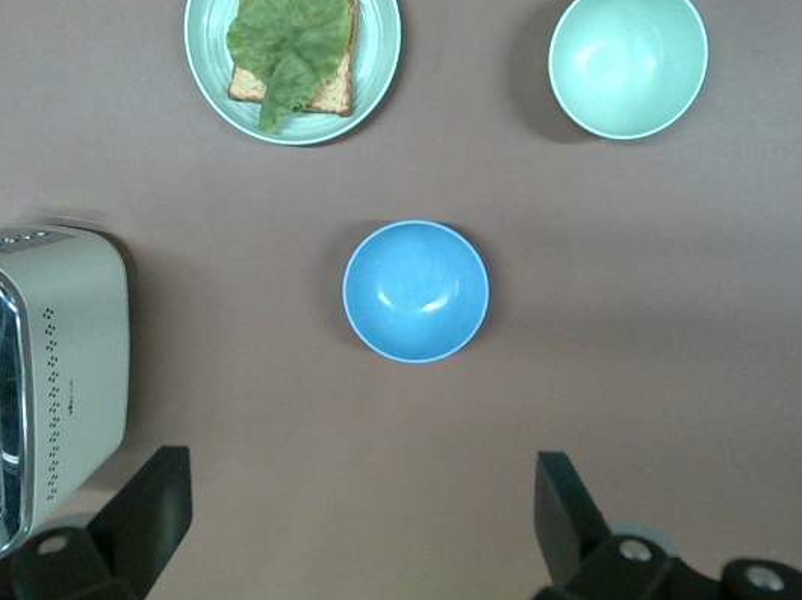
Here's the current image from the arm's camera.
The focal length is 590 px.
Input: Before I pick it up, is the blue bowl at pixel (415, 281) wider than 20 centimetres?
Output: No.
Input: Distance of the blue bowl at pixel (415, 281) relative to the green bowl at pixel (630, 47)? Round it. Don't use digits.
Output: Thirty centimetres.
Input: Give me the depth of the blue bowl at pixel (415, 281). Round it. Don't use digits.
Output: Fifty-nine centimetres.
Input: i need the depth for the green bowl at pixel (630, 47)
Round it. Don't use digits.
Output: Fifty-three centimetres.
